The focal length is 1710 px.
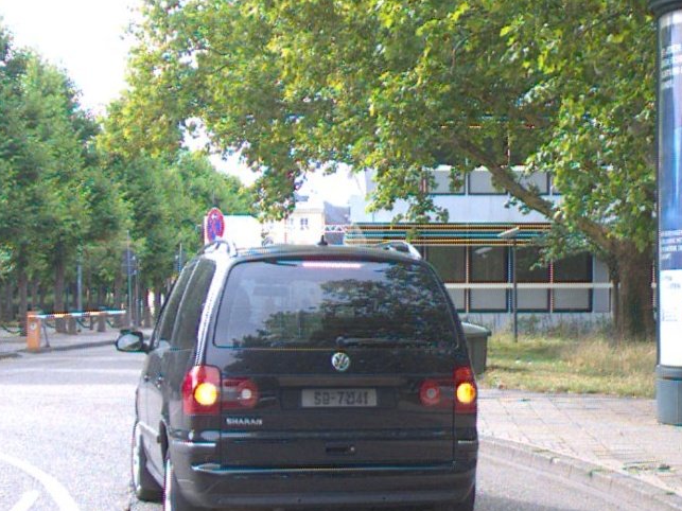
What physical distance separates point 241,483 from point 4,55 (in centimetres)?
5061

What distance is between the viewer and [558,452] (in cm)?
1446

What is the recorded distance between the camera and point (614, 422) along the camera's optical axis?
56.5ft

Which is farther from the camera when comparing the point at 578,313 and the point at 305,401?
the point at 578,313

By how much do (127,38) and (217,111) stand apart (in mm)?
3568

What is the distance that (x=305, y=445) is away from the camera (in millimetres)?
8980

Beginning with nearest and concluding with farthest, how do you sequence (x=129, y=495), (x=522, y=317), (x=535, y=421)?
(x=129, y=495), (x=535, y=421), (x=522, y=317)

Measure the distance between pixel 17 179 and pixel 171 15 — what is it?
19723 millimetres

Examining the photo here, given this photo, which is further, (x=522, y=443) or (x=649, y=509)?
(x=522, y=443)

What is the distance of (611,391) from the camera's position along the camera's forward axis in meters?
21.7

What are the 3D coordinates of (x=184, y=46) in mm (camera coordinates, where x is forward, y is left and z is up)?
(37803, 3388, 4341)

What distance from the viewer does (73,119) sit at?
70.8 m

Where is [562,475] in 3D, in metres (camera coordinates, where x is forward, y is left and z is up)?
(13.86, -1.80, -1.71)

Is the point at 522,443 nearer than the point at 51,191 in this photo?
Yes

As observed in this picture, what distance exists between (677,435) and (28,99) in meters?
44.8

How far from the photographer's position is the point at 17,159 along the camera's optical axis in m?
52.2

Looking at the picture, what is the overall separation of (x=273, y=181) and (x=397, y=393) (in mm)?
35414

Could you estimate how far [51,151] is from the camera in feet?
191

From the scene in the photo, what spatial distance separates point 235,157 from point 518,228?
28.8ft

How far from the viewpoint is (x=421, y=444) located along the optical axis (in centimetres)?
899

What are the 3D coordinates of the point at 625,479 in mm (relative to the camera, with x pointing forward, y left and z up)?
(12497, -2098, -1579)

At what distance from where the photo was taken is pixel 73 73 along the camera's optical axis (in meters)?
71.7

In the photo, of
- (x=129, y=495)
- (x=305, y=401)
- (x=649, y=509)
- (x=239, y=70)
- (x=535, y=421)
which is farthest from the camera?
(x=239, y=70)
